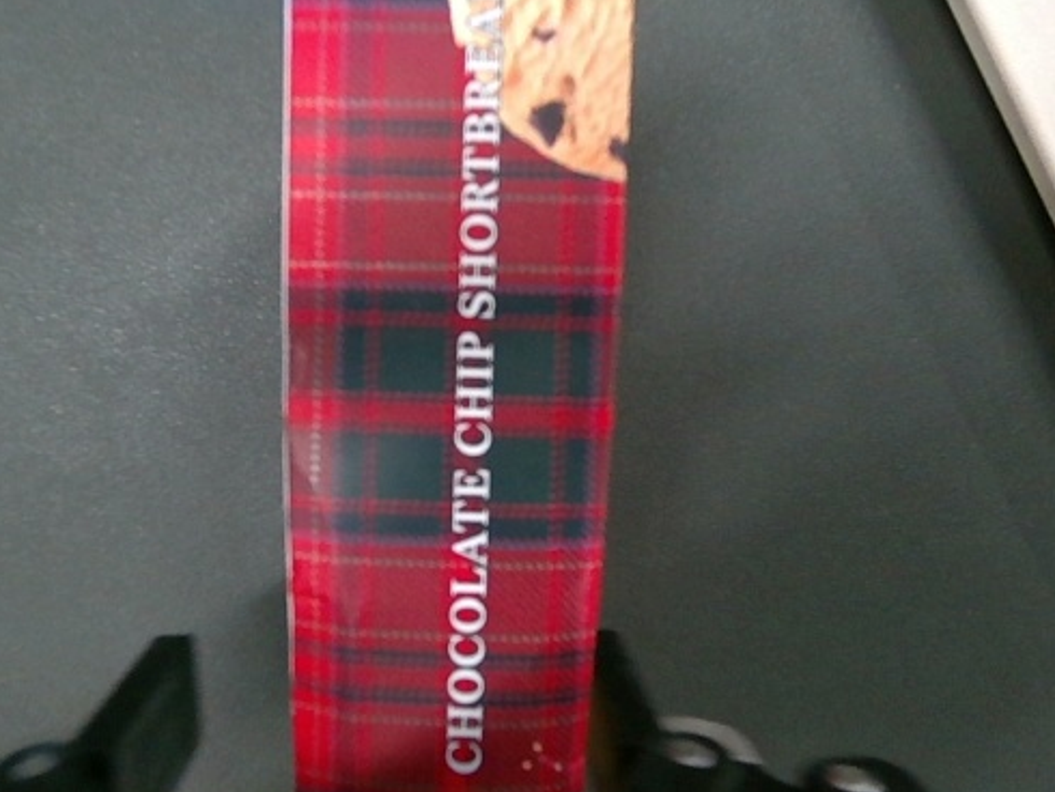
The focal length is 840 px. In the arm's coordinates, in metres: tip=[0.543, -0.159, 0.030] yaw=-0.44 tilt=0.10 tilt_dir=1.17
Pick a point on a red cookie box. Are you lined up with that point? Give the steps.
Red cookie box: at (457, 394)
Going straight down, the gripper lands at: (379, 648)
Offset right in the image ≈ 0.014 m
Offset up in the image ≈ 0.054 m
Image right, in the arm's axes = (cos(yaw), sin(yaw)) = (cos(-0.44), sin(-0.44)) = (0.905, -0.426)
Image up, in the arm's axes = (-sin(yaw), cos(yaw)) = (0.426, 0.905)
Move = offset right · image right + offset up · image up = 0.014 · (0.905, -0.426) + 0.054 · (0.426, 0.905) = (0.036, 0.043) m
Target = tip + move = (0.543, -0.159) + (0.036, 0.043) = (0.579, -0.116) m
Length of the move = √(0.036² + 0.043²) = 0.056 m
Lined up (within 0.02 m)? 0.056 ≥ 0.02, so no
